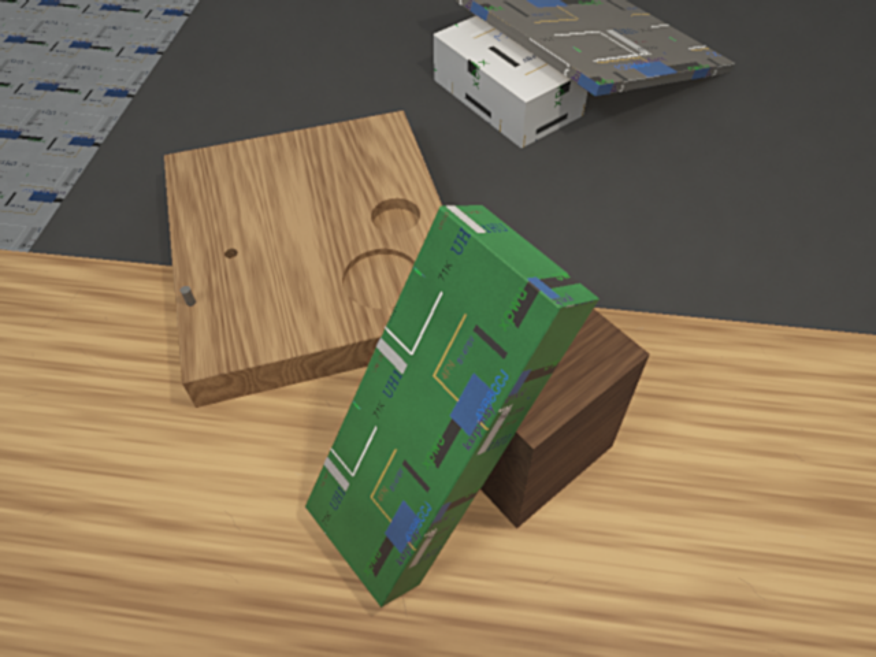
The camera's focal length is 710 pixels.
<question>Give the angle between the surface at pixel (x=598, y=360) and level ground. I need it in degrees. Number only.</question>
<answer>0</answer>
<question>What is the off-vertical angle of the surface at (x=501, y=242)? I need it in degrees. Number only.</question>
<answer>59</answer>
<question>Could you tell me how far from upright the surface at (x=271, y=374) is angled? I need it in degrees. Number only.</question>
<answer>0</answer>
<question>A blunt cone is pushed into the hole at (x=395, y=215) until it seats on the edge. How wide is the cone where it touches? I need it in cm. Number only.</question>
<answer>2.8</answer>
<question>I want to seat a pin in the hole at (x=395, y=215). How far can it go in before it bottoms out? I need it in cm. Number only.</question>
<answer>0.9</answer>
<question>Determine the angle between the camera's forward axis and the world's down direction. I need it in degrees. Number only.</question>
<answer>36</answer>
